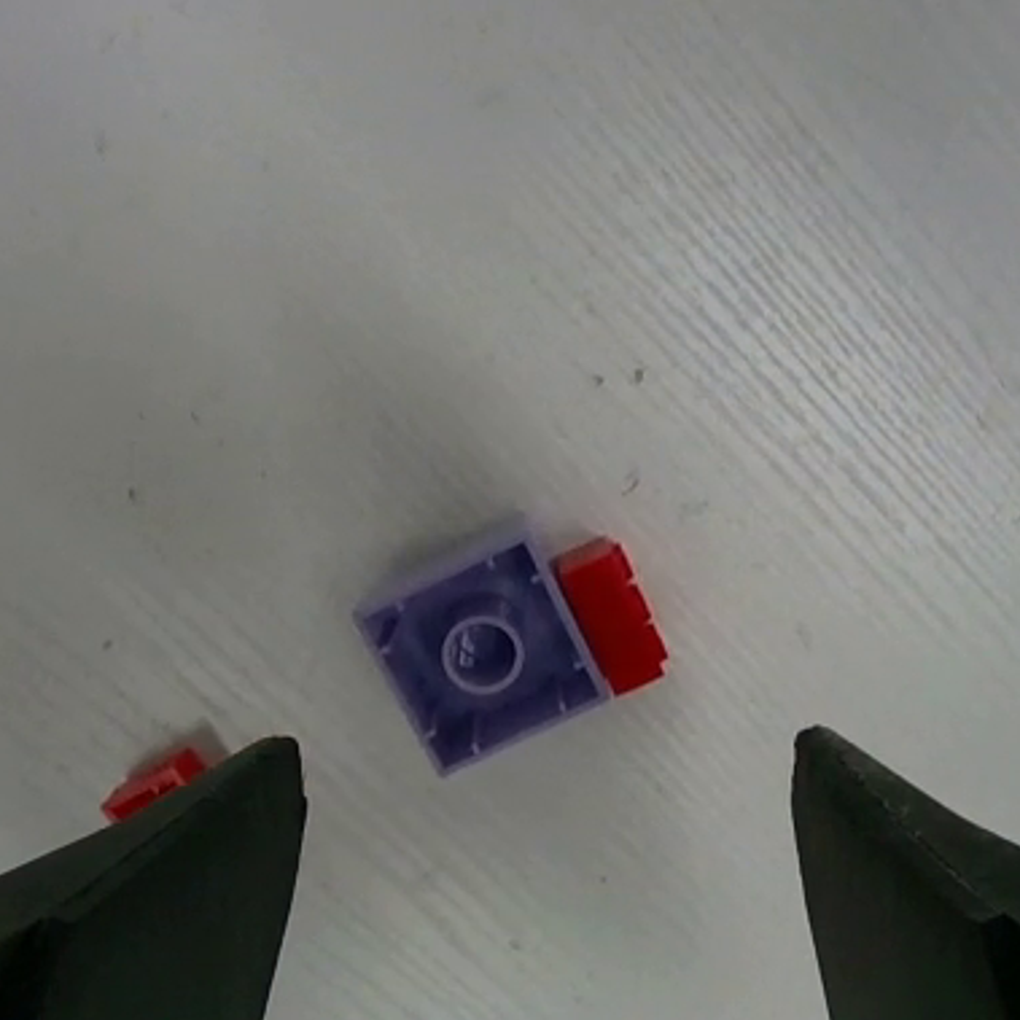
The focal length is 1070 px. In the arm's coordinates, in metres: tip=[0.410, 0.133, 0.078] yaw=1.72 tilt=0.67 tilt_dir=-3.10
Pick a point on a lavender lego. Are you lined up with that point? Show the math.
Lavender lego: at (475, 639)
Where the gripper would land if lowered vertically: (538, 702)
Error right in the image ≈ -0.010 m
Error up in the image ≈ 0.010 m
Image right, in the arm's axes = (cos(yaw), sin(yaw)) = (cos(1.72), sin(1.72)) = (-0.149, 0.989)
Image up, in the arm's axes = (-sin(yaw), cos(yaw)) = (-0.989, -0.149)
Move = error right × image right + error up × image up = -0.010 × (-0.149, 0.989) + 0.010 × (-0.989, -0.149) = (-0.008, -0.011) m
Goal = tip + move = (0.410, 0.133) + (-0.008, -0.011) = (0.402, 0.122) m
Distance to move = √((-0.008)² + (-0.011)²) = 0.014 m
Lined up (within 0.02 m)? 0.014 < 0.02, so yes
